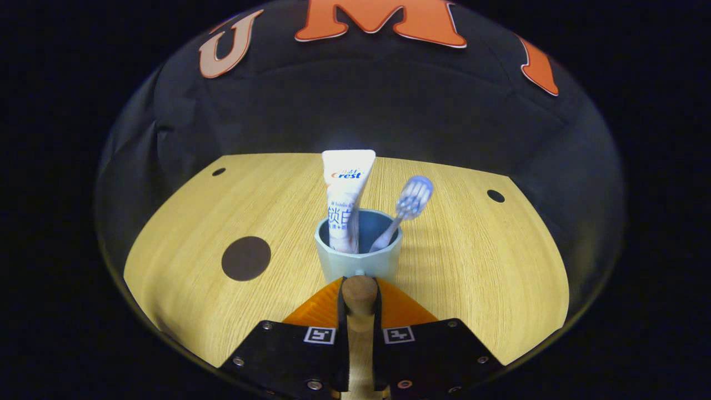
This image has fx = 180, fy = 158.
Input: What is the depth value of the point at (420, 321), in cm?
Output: ~7.5 centimetres
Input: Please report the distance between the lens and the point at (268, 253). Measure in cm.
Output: ~23.2 centimetres
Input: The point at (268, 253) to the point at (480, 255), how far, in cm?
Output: ~32.3 centimetres
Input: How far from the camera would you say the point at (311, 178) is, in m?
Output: ~0.385 metres
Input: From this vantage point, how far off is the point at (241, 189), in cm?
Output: ~36.3 centimetres
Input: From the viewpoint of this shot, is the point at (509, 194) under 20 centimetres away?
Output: no
